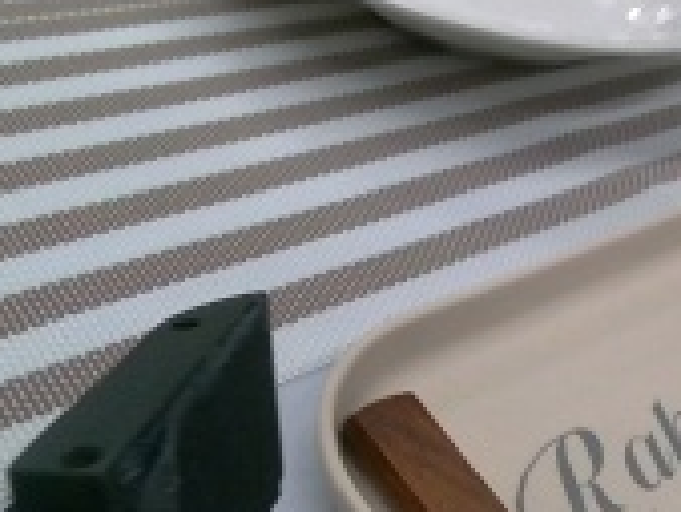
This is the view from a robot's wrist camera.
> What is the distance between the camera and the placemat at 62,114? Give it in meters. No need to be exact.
roughly 0.25m
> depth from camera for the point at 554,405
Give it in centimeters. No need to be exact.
roughly 18cm
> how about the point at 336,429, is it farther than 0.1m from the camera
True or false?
true
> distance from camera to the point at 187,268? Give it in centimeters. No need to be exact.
roughly 21cm
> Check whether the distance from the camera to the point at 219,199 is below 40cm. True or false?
true
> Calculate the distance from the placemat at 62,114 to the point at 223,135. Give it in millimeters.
roughly 41mm
